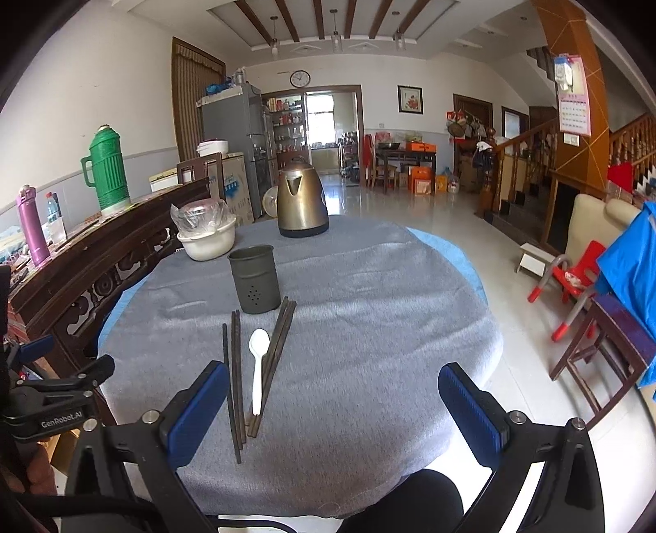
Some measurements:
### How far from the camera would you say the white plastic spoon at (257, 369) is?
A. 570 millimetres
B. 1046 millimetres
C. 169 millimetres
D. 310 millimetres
D

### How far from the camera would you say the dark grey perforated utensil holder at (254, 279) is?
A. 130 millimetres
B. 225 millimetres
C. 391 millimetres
C

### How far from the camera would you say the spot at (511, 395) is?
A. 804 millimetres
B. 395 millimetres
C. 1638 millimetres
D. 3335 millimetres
A

